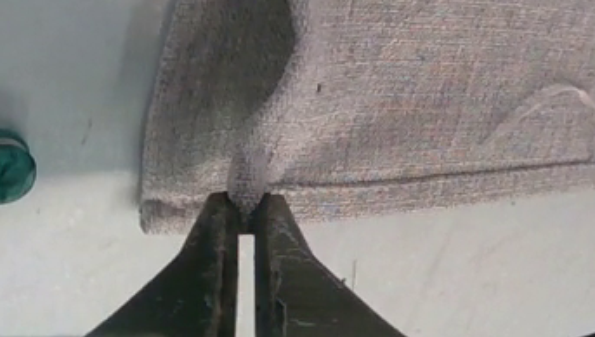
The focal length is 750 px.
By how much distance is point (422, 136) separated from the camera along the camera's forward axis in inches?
7.58

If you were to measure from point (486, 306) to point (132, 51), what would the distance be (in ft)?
0.604

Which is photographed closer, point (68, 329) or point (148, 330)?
point (148, 330)

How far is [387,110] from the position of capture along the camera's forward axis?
17.9cm

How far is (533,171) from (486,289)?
55mm

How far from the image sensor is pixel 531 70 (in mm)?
201

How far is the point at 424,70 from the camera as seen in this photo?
0.178 m

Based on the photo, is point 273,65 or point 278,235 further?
point 273,65

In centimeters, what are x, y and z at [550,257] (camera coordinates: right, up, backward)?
(9.2, -3.2, -27.8)

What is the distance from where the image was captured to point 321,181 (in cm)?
18.1

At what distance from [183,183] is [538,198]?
0.135 m

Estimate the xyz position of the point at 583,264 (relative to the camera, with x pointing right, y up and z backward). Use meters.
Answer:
(0.111, -0.037, -0.298)

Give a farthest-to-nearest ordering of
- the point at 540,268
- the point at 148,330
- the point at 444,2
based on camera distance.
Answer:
the point at 540,268 > the point at 444,2 > the point at 148,330

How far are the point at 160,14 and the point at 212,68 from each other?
0.018 m

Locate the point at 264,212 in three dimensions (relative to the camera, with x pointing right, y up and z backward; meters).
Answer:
(-0.006, -0.007, -0.127)

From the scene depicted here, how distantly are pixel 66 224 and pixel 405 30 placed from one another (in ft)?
0.277

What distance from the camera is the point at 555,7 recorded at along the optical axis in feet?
0.627

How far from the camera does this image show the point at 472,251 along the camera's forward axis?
0.800ft

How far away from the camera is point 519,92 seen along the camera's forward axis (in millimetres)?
204

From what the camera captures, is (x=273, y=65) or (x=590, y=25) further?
(x=590, y=25)

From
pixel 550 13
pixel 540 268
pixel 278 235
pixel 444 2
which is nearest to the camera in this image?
pixel 278 235

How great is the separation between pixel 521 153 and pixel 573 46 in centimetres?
3.5

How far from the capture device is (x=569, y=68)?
21.0 centimetres
